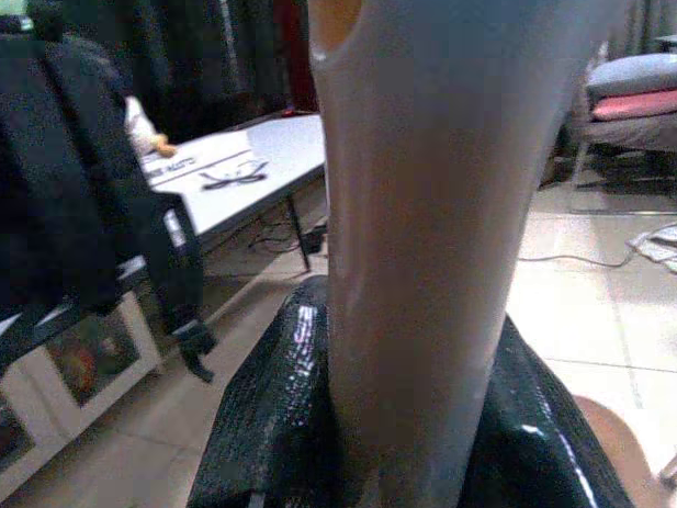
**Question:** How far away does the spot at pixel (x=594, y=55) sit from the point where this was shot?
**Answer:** 57 millimeters

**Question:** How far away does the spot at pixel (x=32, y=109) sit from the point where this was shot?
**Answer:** 403 millimeters

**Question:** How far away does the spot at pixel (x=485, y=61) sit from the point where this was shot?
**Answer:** 50 millimeters

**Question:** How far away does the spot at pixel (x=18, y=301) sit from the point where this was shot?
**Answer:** 468 millimeters

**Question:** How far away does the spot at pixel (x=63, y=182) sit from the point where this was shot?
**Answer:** 424 millimeters

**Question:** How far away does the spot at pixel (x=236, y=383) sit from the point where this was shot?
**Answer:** 66 millimeters

